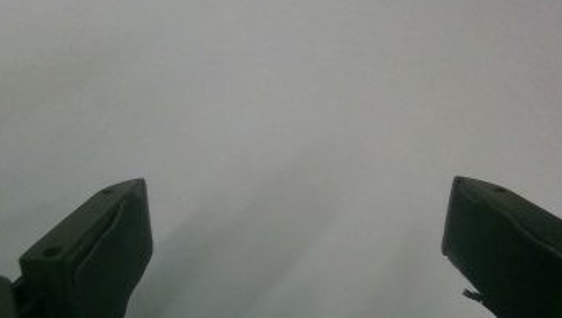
Input: Please tell me the depth of point (x=426, y=130) as seen from the camera. (in mm) Reply in plain English.
Output: The distance between the lens and point (x=426, y=130) is 180 mm.
Input: For point (x=7, y=107) and point (x=356, y=54), which is farther from the camera? Reply in plain English.
Output: Between point (x=7, y=107) and point (x=356, y=54), the more distant from the lens is point (x=356, y=54).
Input: Is point (x=51, y=268) nearer to the camera than point (x=240, y=176), or the other way round? Reply in plain English.
Output: Of point (x=51, y=268) and point (x=240, y=176), the one nearer the lens is point (x=51, y=268).
Input: What's the range from the camera to point (x=379, y=89) in mm? Reply in plain English.
Output: Along the camera's viewing axis, point (x=379, y=89) is 183 mm out.
Input: Calculate the distance from point (x=7, y=107) to point (x=356, y=54). (in mm) Reply in plain English.
Output: Measured in 3D, the distance from point (x=7, y=107) to point (x=356, y=54) is 158 mm.
